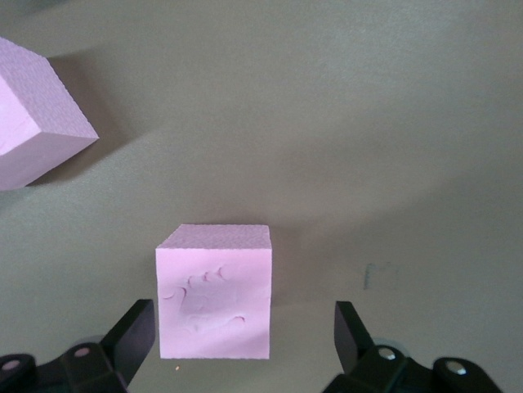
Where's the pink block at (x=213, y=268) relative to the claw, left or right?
left
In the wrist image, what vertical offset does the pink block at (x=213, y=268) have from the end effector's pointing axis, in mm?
28 millimetres up
